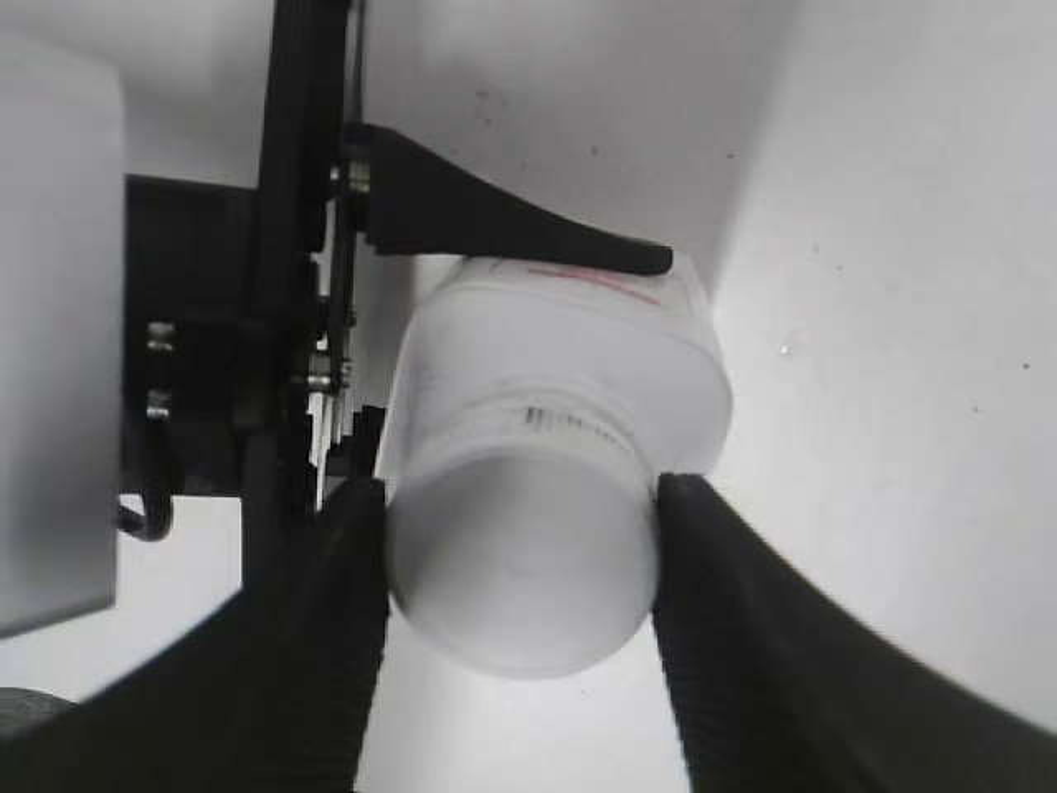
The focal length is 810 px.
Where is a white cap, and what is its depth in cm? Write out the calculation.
Position in the image: (522, 537)
Endpoints: (392, 581), (654, 533)
Size in pixels = √((654 − 392)² + (581 − 533)²) = 266 px
True size ≈ 3.7 cm
Distance = focal length × true size ÷ size in pixels = 810 × 3.7 ÷ 266 = 11.3 cm
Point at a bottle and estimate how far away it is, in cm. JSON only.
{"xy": [555, 387], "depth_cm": 12.1}
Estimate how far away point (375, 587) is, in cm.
10.7
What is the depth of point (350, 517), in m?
0.10
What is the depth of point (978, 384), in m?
0.22
